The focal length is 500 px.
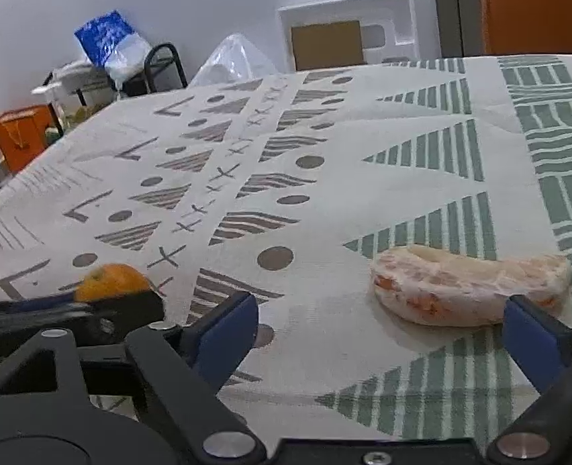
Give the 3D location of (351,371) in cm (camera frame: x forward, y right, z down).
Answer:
(19.5, 2.5, 5.6)

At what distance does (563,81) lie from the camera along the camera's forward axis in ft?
1.091

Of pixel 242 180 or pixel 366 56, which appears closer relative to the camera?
pixel 242 180

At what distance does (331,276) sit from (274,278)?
0.096 feet

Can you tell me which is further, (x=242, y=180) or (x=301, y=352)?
(x=242, y=180)

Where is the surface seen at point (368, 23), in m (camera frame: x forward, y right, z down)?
(1.550, 0.262, -0.694)

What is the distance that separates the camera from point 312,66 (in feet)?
5.492

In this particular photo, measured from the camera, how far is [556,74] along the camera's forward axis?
34.8 cm

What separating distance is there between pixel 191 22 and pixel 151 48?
0.597 feet

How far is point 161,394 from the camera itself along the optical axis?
0.074 m

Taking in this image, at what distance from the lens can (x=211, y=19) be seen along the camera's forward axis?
5.739ft

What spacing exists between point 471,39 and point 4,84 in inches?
90.26

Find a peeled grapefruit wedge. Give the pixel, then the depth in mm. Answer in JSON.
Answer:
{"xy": [471, 285], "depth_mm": 188}

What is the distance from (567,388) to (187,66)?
6.593 ft

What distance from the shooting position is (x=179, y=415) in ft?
0.223

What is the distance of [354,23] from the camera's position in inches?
61.12

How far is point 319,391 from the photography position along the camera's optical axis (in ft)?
0.632

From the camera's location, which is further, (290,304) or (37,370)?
(290,304)
